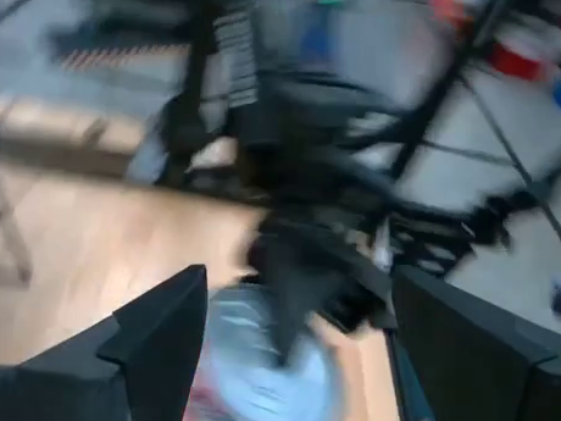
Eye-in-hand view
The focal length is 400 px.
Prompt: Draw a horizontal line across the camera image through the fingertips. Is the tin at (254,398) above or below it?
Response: Below

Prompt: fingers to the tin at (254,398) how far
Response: Approximately 10.1 centimeters

